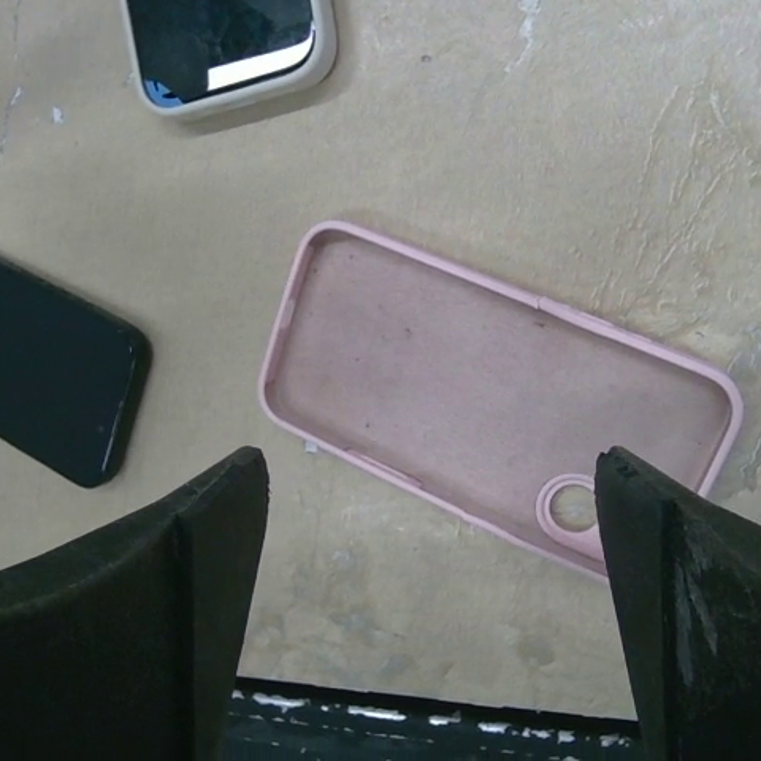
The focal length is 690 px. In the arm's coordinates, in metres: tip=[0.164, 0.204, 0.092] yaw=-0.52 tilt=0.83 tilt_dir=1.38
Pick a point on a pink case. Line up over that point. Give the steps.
Pink case: at (462, 384)
Where the gripper would land: (518, 407)
Error right in the picture ≈ -0.019 m
Error up in the picture ≈ 0.007 m
Picture right, in the arm's axes = (cos(yaw), sin(yaw)) = (cos(-0.52), sin(-0.52)) = (0.868, -0.497)
Picture up, in the arm's axes = (-sin(yaw), cos(yaw)) = (0.497, 0.868)
Move = error right * picture right + error up * picture up = -0.019 * (0.868, -0.497) + 0.007 * (0.497, 0.868) = (-0.013, 0.016) m
New position = tip + move = (0.164, 0.204) + (-0.013, 0.016) = (0.151, 0.220) m
Length of the move = sqrt((-0.013)^2 + 0.016^2) = 0.021 m
Lined up to begin with (within 0.02 m)? 0.021 >= 0.02, so no
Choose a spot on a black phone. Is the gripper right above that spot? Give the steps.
Black phone: at (18, 352)
Where the gripper would land: (518, 407)
Error right in the picture ≈ -0.206 m
Error up in the picture ≈ 0.015 m
Picture right, in the arm's axes = (cos(yaw), sin(yaw)) = (cos(-0.52), sin(-0.52)) = (0.868, -0.497)
Picture up, in the arm's axes = (-sin(yaw), cos(yaw)) = (0.497, 0.868)
Move = error right * picture right + error up * picture up = -0.206 * (0.868, -0.497) + 0.015 * (0.497, 0.868) = (-0.171, 0.115) m
New position = tip + move = (0.164, 0.204) + (-0.171, 0.115) = (-0.007, 0.319) m
Length of the move = sqrt((-0.171)^2 + 0.115^2) = 0.206 m
Lined up (within 0.02 m)? 0.206 >= 0.02, so no
